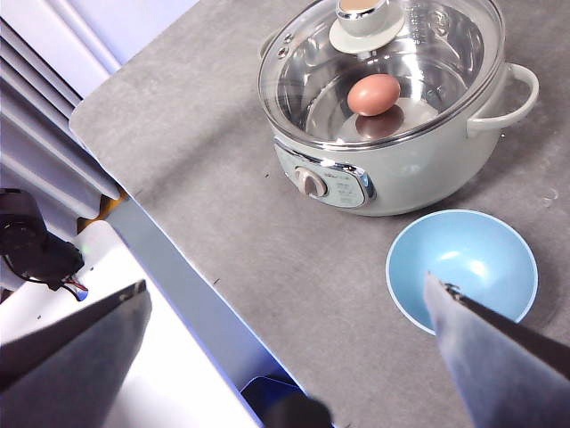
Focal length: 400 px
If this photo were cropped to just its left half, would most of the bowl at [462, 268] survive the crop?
no
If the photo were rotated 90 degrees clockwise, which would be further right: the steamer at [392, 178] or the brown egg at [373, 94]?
the brown egg
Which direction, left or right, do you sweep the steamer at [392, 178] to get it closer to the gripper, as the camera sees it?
left
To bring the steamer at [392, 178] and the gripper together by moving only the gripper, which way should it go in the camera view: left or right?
right
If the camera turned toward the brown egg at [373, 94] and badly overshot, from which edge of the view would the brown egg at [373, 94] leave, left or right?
left
